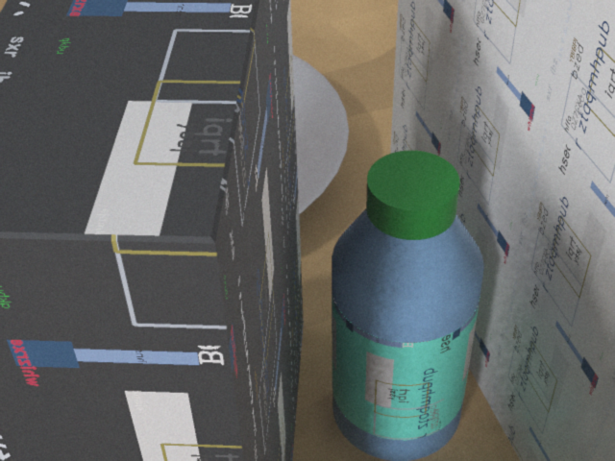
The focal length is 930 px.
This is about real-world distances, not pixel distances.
Tell me how far it is between point (483,67) and point (606,24). around 7.9 cm
Tell me how far it is between point (21,174) and the bottle @ (404,310). around 16.3 cm
Tell me how far it is between point (289,102) and point (496,371). around 14.0 cm
Tell me how far it is between point (104,406) and point (101,382). around 0.8 cm
Estimate the distance from the camera to point (101,382). around 18.9 cm
How far away does the bottle @ (404,310) sit from the point where this was shot? around 30.7 cm
Tell me the distance between the camera and point (21,174). around 17.3 cm
Give me the range from the camera to point (289,102). around 31.2 cm
